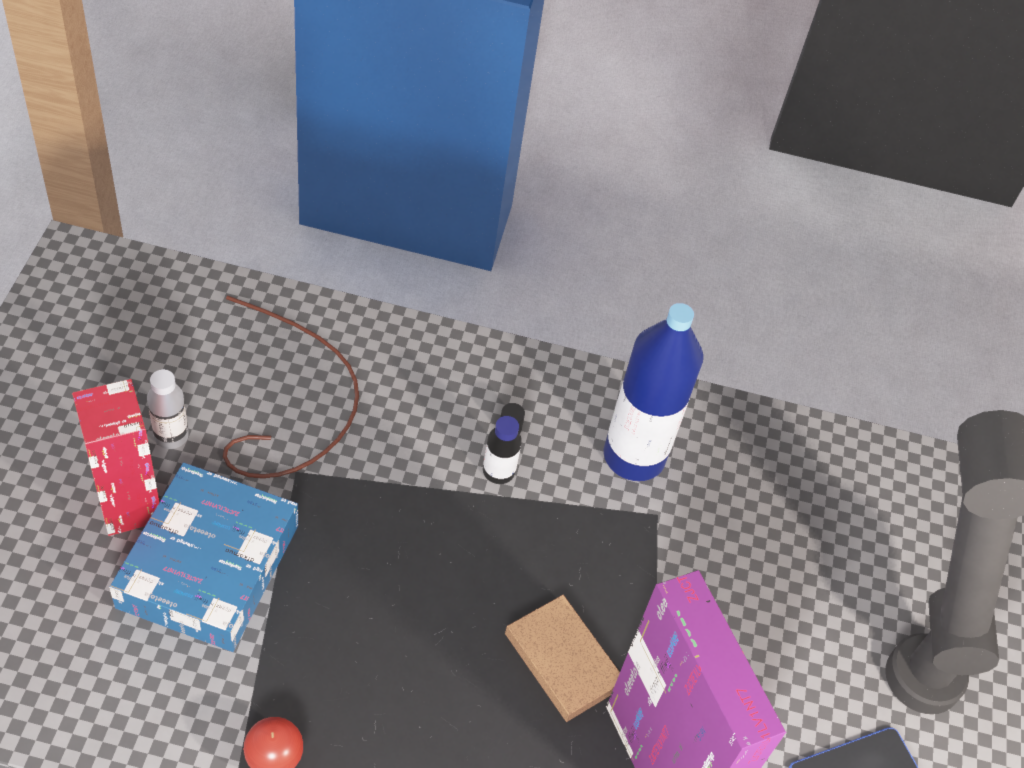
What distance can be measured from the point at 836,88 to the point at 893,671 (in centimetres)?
195.4

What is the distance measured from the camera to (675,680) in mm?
1454

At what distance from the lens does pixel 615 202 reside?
3371 mm

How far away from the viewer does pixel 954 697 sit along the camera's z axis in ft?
5.615

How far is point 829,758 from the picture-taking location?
1.676m

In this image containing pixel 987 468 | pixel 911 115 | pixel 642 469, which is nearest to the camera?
pixel 987 468

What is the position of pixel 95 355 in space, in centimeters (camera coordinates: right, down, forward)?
(-57.3, -3.9, 191.3)

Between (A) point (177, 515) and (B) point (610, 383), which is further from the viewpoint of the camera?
(B) point (610, 383)

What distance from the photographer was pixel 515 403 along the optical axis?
1.896 m

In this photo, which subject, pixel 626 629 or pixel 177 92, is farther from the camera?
pixel 177 92

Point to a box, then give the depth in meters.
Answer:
(205,556), 1.688 meters

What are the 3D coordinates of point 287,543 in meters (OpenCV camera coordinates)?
(-0.285, 0.203, 1.766)

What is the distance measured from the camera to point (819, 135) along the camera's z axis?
136.27 inches

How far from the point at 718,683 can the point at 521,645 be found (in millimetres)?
379

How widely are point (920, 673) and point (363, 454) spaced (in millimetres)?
765

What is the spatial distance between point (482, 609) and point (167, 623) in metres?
0.386

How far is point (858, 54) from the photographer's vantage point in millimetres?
3247

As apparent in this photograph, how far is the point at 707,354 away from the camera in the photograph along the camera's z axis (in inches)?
123.06
